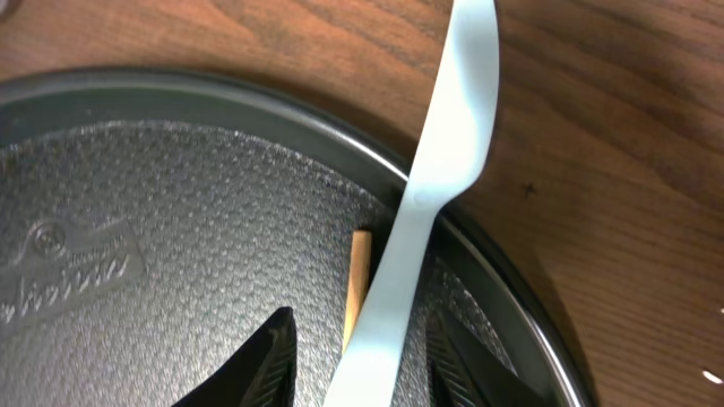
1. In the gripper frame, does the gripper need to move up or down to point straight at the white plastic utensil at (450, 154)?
up
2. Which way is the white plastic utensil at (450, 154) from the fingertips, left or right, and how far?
3.1 centimeters right
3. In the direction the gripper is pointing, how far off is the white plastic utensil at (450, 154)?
4.7 centimeters
